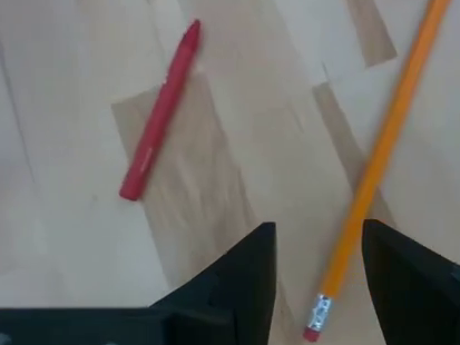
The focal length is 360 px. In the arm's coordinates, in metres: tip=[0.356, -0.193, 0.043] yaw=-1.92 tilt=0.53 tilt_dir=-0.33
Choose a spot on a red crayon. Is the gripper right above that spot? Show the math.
Red crayon: at (159, 112)
Where the gripper would land: (309, 237)
Error right in the image: about -0.065 m
Error up in the image: about 0.053 m
Image right, in the arm's axes = (cos(yaw), sin(yaw)) = (cos(-1.92), sin(-1.92)) = (-0.342, -0.940)
Image up, in the arm's axes = (-sin(yaw), cos(yaw)) = (0.940, -0.342)
Move = error right * image right + error up * image up = -0.065 * (-0.342, -0.940) + 0.053 * (0.940, -0.342) = (0.072, 0.043) m
Target = tip + move = (0.356, -0.193) + (0.072, 0.043) = (0.428, -0.150) m
Length of the move = sqrt(0.072^2 + 0.043^2) = 0.084 m
Lined up (within 0.02 m)? 0.084 >= 0.02, so no
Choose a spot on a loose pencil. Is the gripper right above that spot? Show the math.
Loose pencil: at (383, 159)
Where the gripper would land: (309, 237)
Error right in the image: about 0.031 m
Error up in the image: about 0.032 m
Image right, in the arm's axes = (cos(yaw), sin(yaw)) = (cos(-1.92), sin(-1.92)) = (-0.342, -0.940)
Image up, in the arm's axes = (-sin(yaw), cos(yaw)) = (0.940, -0.342)
Move = error right * image right + error up * image up = 0.031 * (-0.342, -0.940) + 0.032 * (0.940, -0.342) = (0.019, -0.040) m
Target = tip + move = (0.356, -0.193) + (0.019, -0.040) = (0.375, -0.233) m
Length of the move = sqrt(0.019^2 + (-0.040)^2) = 0.044 m
Lined up (within 0.02 m)? 0.044 >= 0.02, so no
